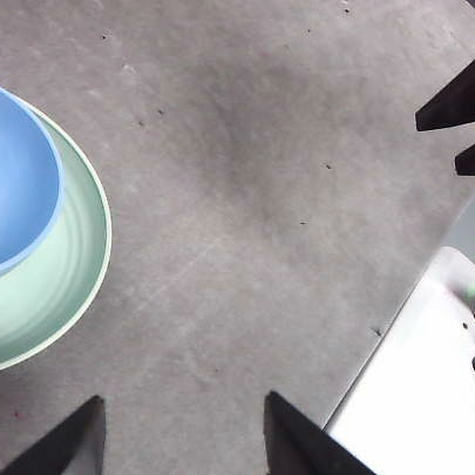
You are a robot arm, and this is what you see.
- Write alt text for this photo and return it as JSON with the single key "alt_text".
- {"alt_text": "A blue bowl resting on a pale green dish at the left of a grey, speckled surface, with dark gripper fingers at the bottom edge and a white object at the lower right."}
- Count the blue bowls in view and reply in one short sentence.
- There is one blue bowl.
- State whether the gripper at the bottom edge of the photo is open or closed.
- The gripper is open.
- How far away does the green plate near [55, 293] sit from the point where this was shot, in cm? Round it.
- 30 cm
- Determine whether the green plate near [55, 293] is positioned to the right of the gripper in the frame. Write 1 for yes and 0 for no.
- 0
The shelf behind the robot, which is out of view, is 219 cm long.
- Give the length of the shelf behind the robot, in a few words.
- 219 cm
